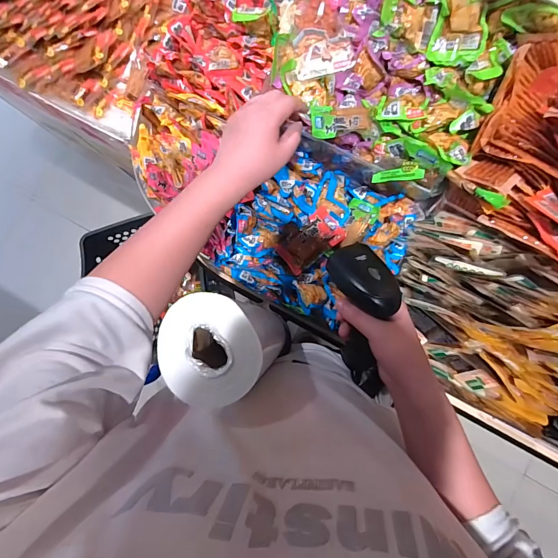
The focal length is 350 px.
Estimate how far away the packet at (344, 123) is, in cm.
50.5
